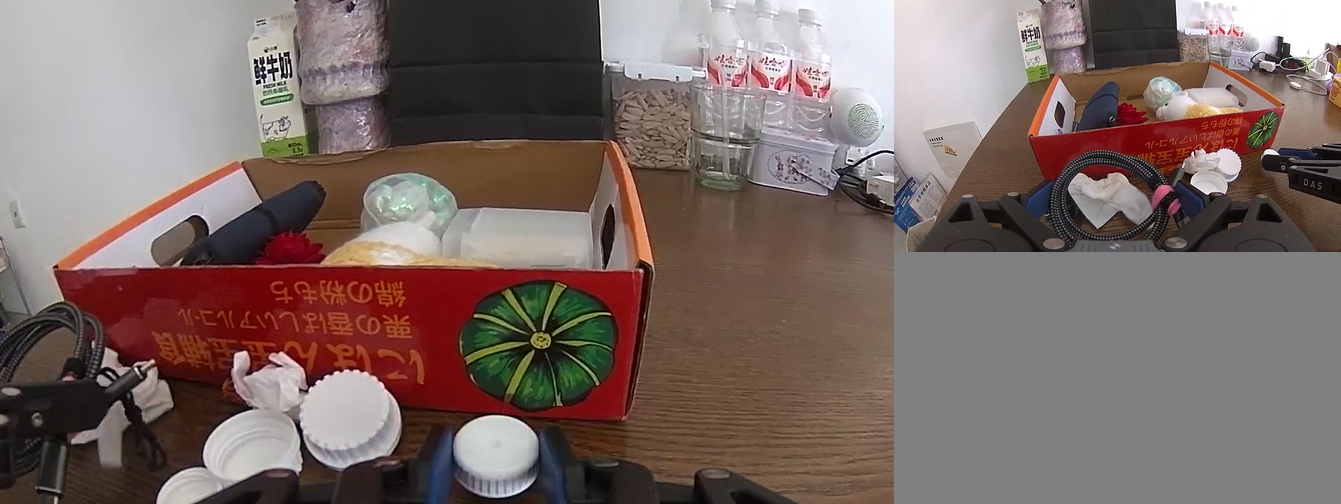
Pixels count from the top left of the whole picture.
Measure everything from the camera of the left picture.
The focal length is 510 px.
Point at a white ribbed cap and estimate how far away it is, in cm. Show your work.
Position in the image: (496, 457)
Endpoints: (496, 414), (496, 499)
Span in the image = 499 - 414 = 85 px
True span: about 2.4 cm
Distance = focal length * true span / span in the image = 510 * 2.4 / 85 = 14.4 cm
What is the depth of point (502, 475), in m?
0.129
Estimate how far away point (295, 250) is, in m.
0.309
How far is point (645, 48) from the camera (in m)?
0.584
